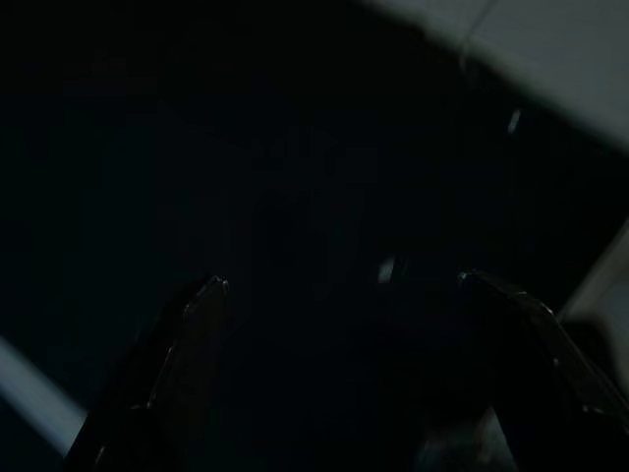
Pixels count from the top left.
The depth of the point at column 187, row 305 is 88 mm.
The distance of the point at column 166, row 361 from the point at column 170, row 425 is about 11 mm.
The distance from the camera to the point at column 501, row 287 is 93 mm.
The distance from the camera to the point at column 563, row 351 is 74 mm.
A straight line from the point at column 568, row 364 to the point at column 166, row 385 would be 72 mm long.
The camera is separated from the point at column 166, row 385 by 71 mm.
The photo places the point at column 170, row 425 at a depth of 72 mm.
